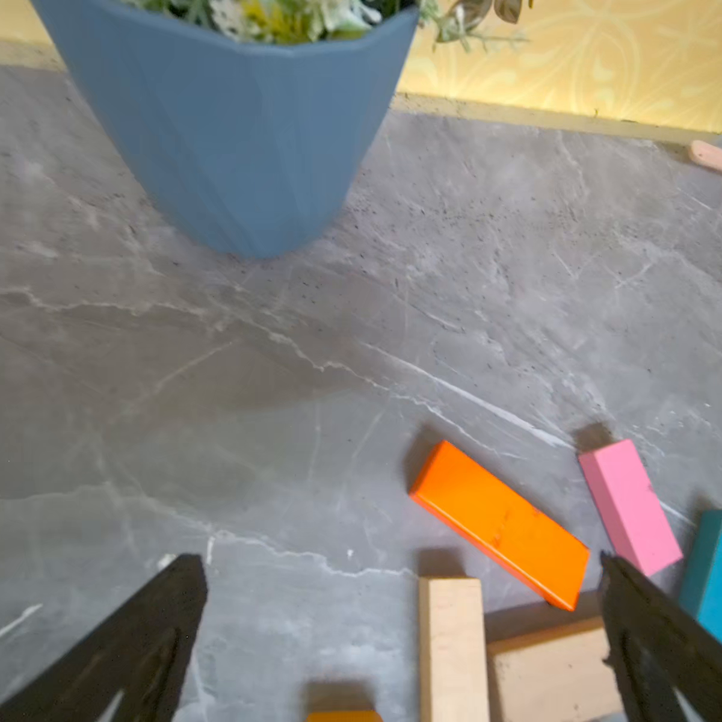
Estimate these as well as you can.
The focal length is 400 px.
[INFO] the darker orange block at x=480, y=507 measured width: 3.1 centimetres
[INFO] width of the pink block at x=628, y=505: 3.2 centimetres
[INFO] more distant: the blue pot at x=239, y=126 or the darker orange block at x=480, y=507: the darker orange block
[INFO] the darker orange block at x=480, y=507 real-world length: 9.4 centimetres
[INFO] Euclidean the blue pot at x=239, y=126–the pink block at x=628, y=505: 24.3 centimetres
